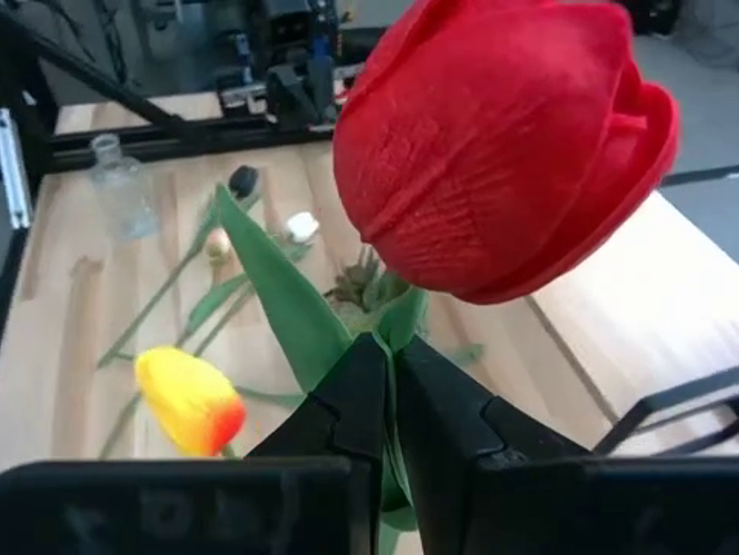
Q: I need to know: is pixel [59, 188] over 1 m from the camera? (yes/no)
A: No
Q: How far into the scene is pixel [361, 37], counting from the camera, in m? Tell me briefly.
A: Maybe 0.550 m.
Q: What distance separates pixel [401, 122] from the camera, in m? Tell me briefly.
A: Roughly 0.082 m from the viewpoint.
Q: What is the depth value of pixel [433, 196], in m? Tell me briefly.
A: Somewhere near 0.083 m.
